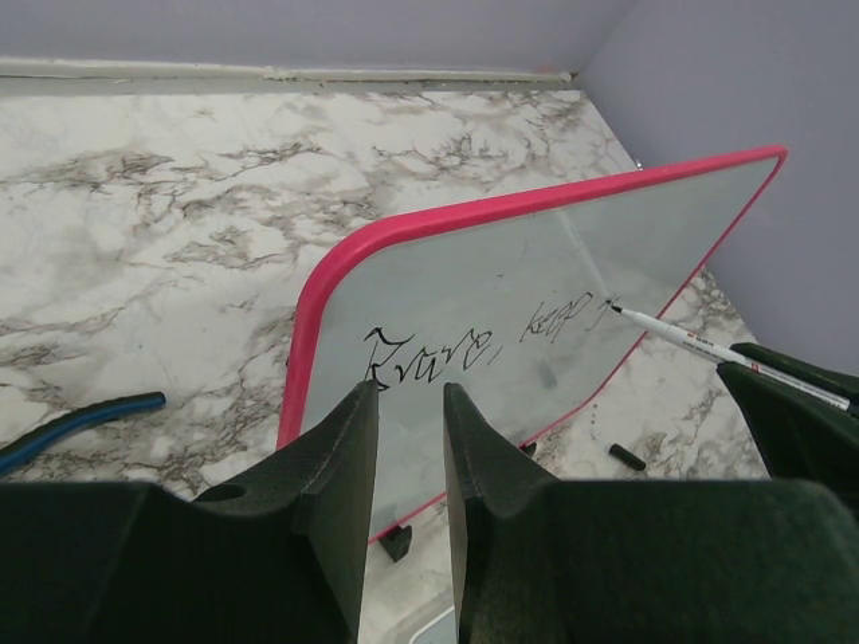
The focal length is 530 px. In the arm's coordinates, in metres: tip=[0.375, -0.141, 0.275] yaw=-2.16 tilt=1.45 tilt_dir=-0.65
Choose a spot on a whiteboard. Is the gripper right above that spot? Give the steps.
Whiteboard: at (481, 295)
Where the gripper would land: (251, 543)
Error right in the picture: about 0.034 m
Error up in the picture: about 0.054 m
Picture right, in the arm's axes = (cos(yaw), sin(yaw)) = (cos(-2.16), sin(-2.16)) = (-0.556, -0.831)
Picture up, in the arm's axes = (-sin(yaw), cos(yaw)) = (0.831, -0.556)
Move = error right * picture right + error up * picture up = 0.034 * (-0.556, -0.831) + 0.054 * (0.831, -0.556) = (0.026, -0.058) m
Target = tip + move = (0.375, -0.141) + (0.026, -0.058) = (0.401, -0.199) m
Length of the move = sqrt(0.026^2 + (-0.058)^2) = 0.064 m
Lined up (within 0.02 m)? 0.064 >= 0.02, so no
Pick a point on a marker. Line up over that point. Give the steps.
Marker: at (678, 336)
Where the gripper would land: (251, 543)
Error right in the picture: about 0.186 m
Error up in the picture: about 0.094 m
Picture right, in the arm's axes = (cos(yaw), sin(yaw)) = (cos(-2.16), sin(-2.16)) = (-0.556, -0.831)
Picture up, in the arm's axes = (-sin(yaw), cos(yaw)) = (0.831, -0.556)
Move = error right * picture right + error up * picture up = 0.186 * (-0.556, -0.831) + 0.094 * (0.831, -0.556) = (-0.025, -0.207) m
Target = tip + move = (0.375, -0.141) + (-0.025, -0.207) = (0.350, -0.348) m
Length of the move = sqrt((-0.025)^2 + (-0.207)^2) = 0.209 m
Lined up before the move (within 0.02 m)? 0.209 >= 0.02, so no
